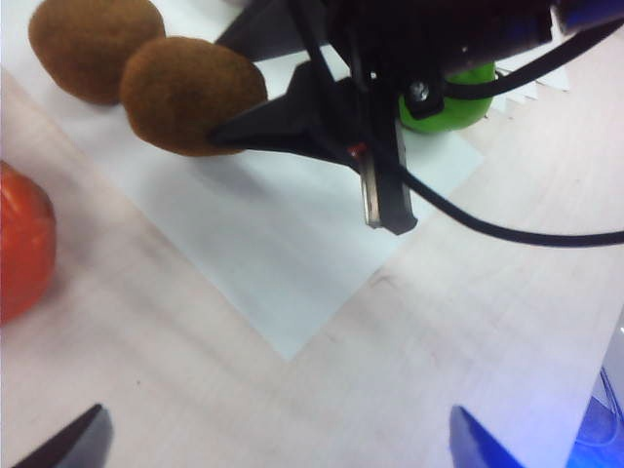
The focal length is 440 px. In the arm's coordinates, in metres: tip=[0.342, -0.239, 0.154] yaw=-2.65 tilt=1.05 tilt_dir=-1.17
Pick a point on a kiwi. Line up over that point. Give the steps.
Kiwi: pixel (185, 85)
Spot straight below the gripper: (249, 457)
Offset right in the picture ≈ -0.047 m
Offset up in the picture ≈ 0.143 m
Picture right, in the arm's axes = (cos(yaw), sin(yaw)) = (cos(-2.65), sin(-2.65)) = (-0.882, -0.472)
Picture up, in the arm's axes = (-sin(yaw), cos(yaw)) = (0.472, -0.882)
Move = offset right * picture right + offset up * picture up = -0.047 * (-0.882, -0.472) + 0.143 * (0.472, -0.882) = (0.109, -0.104) m
New position = tip + move = (0.342, -0.239) + (0.109, -0.104) = (0.451, -0.343) m
Distance to move = sqrt(0.109^2 + (-0.104)^2) = 0.151 m
Lined up before the move (within 0.02 m)? 0.151 >= 0.02, so no
